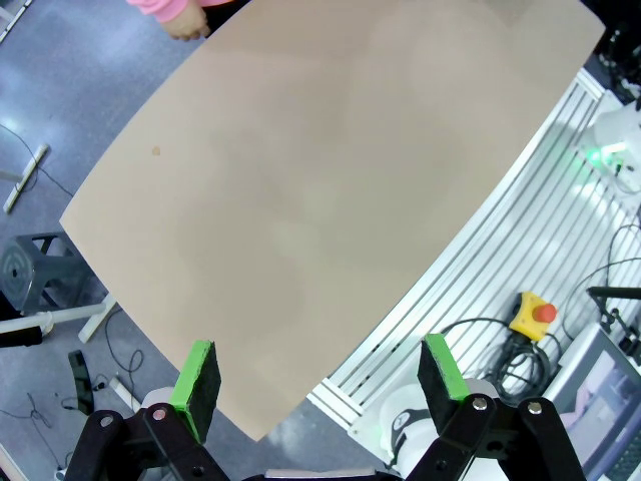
**Question:** distance from camera to pixel (x=288, y=275), in inches? Just the number.
**Answer:** 23.1

**Question:** Which is further into the scene, pixel (x=83, y=187) or pixel (x=98, y=115)?
**Answer:** pixel (x=98, y=115)

**Question:** Next: pixel (x=359, y=278) or pixel (x=27, y=292), which is closer to the camera?
**Answer:** pixel (x=359, y=278)

